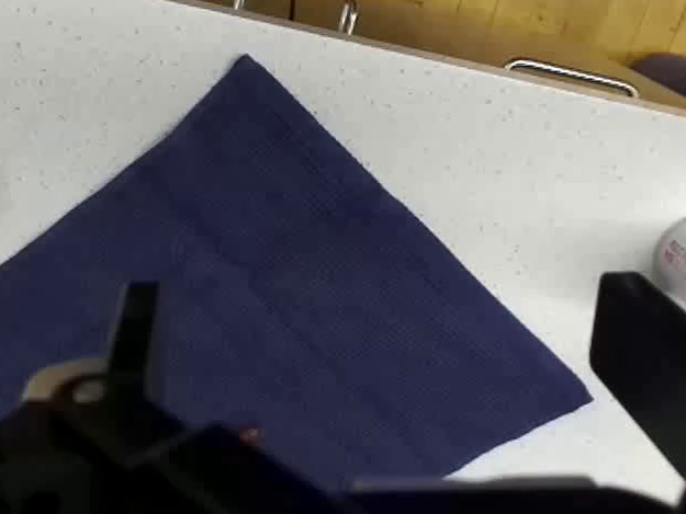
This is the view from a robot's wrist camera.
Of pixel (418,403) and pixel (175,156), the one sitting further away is pixel (418,403).
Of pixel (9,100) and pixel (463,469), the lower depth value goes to pixel (9,100).
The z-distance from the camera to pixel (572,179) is 53.2 cm.
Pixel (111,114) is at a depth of 49.7 cm.
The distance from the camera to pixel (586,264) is 55.6 cm.
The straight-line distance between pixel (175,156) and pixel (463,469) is 31.6 cm.
